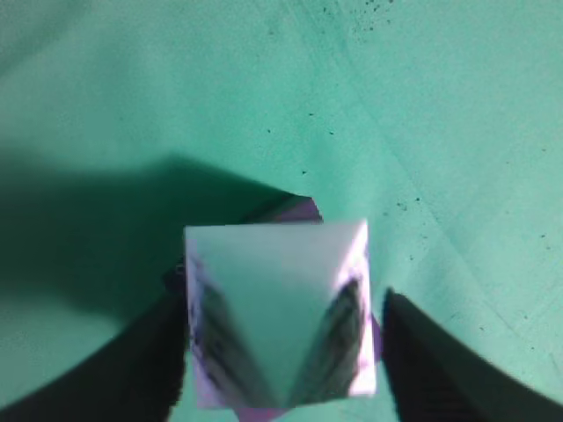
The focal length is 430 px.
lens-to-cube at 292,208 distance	142 mm
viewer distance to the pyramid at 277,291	103 mm
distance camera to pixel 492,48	213 mm
